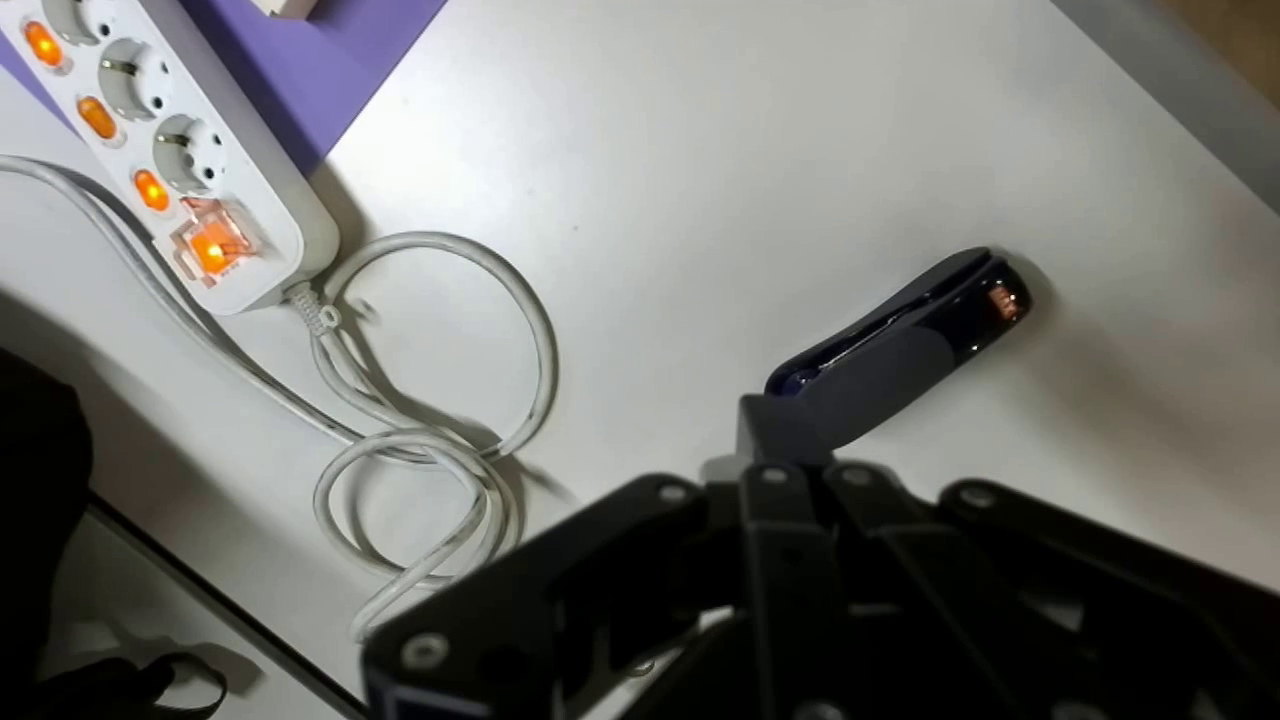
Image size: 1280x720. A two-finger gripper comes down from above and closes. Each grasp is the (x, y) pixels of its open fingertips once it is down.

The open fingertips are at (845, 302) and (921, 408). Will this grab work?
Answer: Yes

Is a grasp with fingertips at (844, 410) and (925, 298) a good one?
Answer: No

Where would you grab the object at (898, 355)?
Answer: [[858, 286], [965, 386]]

